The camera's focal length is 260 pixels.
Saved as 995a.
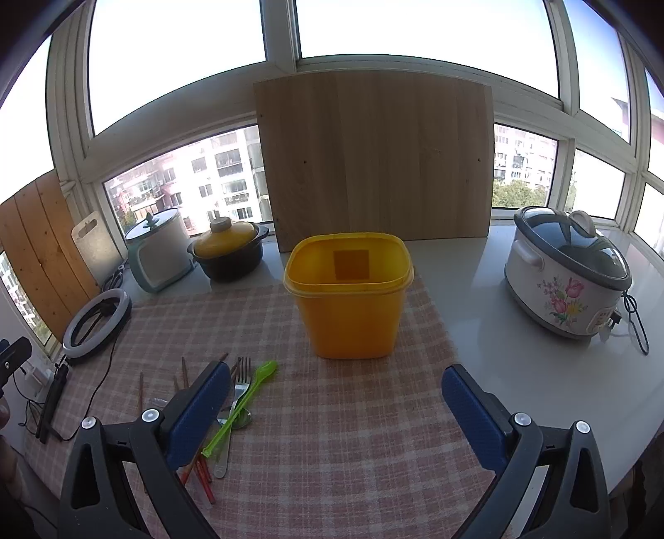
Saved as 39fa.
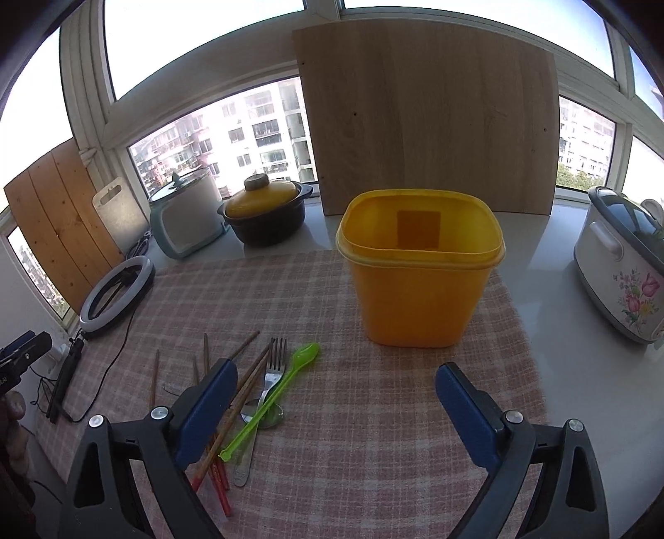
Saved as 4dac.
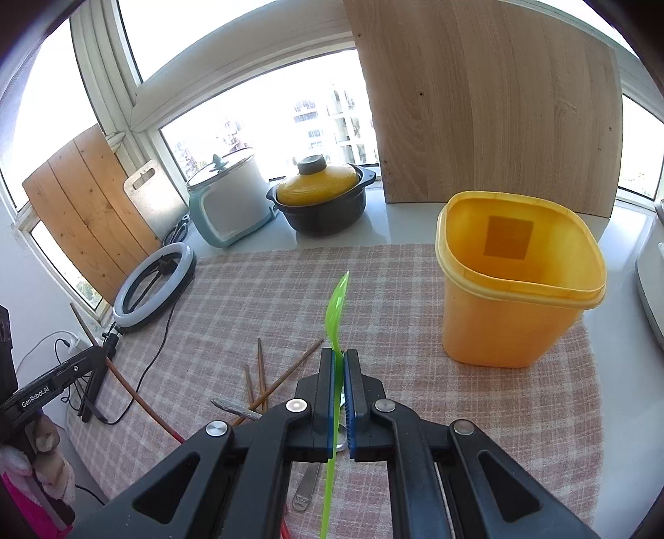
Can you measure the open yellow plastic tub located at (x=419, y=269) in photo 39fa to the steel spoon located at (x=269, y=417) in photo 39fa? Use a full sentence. The vector from the open yellow plastic tub located at (x=419, y=269) in photo 39fa to the steel spoon located at (x=269, y=417) in photo 39fa has a length of 20.5 cm.
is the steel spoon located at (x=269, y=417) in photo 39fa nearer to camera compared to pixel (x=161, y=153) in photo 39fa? Yes.
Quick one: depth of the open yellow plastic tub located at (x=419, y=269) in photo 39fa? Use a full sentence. The distance between the lens and the open yellow plastic tub located at (x=419, y=269) in photo 39fa is 18.2 cm.
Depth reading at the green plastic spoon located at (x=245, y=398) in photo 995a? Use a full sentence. The green plastic spoon located at (x=245, y=398) in photo 995a is at a depth of 30.4 cm.
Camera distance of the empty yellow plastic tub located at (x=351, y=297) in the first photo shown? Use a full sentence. The z-distance from the camera to the empty yellow plastic tub located at (x=351, y=297) in the first photo shown is 26.0 cm.
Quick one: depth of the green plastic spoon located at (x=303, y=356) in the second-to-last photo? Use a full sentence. Judging by eye, the green plastic spoon located at (x=303, y=356) in the second-to-last photo is 28.6 cm from the camera.
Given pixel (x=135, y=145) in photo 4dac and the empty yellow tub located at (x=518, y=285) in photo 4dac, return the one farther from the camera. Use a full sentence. Of pixel (x=135, y=145) in photo 4dac and the empty yellow tub located at (x=518, y=285) in photo 4dac, the one sitting further away is pixel (x=135, y=145) in photo 4dac.
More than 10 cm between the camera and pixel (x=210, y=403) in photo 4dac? Yes.
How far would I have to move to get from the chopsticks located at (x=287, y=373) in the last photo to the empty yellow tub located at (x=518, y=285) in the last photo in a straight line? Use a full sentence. distance from the chopsticks located at (x=287, y=373) in the last photo to the empty yellow tub located at (x=518, y=285) in the last photo is roughly 24.3 cm
